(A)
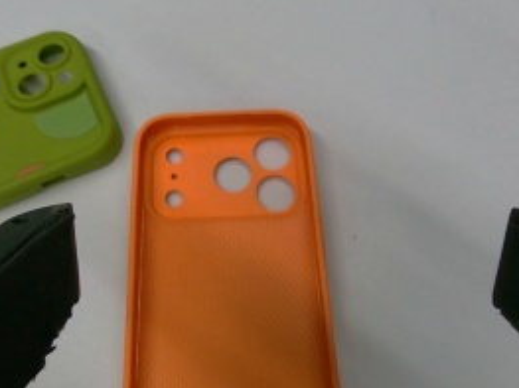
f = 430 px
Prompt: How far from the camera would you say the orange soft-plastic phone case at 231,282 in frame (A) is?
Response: Roughly 16.8 cm.

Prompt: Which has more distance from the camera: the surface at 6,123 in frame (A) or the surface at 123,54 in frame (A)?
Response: The surface at 123,54 in frame (A).

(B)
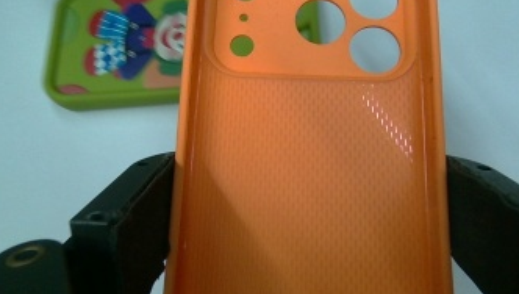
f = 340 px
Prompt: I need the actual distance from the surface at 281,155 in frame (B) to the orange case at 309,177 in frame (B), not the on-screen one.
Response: Roughly 0.9 cm.

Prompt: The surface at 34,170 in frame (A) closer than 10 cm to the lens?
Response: No.

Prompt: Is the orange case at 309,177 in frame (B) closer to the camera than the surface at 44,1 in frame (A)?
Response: Yes.

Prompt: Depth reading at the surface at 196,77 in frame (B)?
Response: Roughly 9.2 cm.

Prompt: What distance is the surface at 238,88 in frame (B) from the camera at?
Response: Roughly 9.3 cm.

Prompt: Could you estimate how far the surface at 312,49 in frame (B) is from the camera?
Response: Roughly 9.5 cm.

